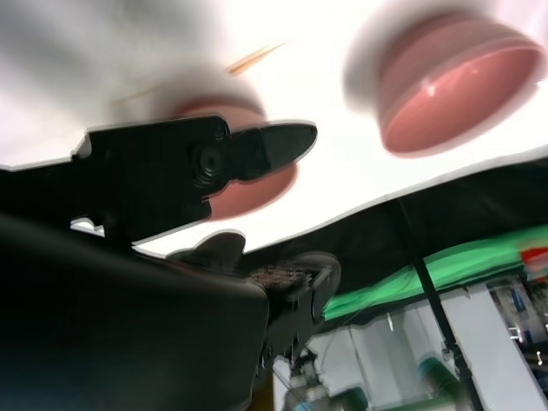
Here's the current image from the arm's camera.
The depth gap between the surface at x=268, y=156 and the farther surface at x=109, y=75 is 10 cm.
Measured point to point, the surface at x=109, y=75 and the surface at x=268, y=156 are 16 cm apart.
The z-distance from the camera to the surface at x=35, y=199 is 6 cm.
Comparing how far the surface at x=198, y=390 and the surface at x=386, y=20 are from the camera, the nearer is the surface at x=198, y=390.
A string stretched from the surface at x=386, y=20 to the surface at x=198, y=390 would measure 25 cm.
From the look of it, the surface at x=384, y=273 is 85 cm from the camera.
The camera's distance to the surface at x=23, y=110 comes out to 22 cm.
